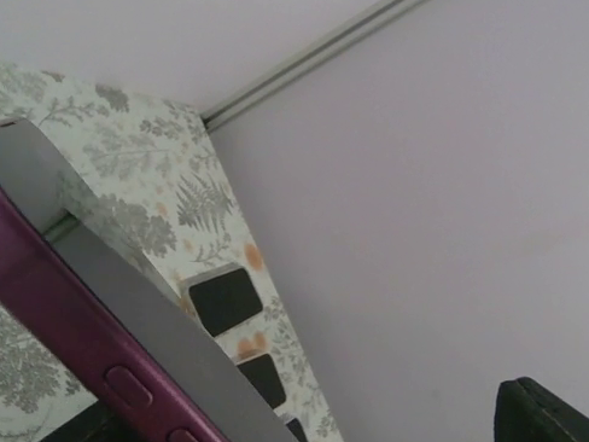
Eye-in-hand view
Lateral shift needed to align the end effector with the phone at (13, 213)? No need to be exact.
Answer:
Left 3 centimetres
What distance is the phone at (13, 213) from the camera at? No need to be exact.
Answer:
Approx. 5 centimetres
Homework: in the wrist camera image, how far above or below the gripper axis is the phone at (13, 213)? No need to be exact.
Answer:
Up 5 centimetres
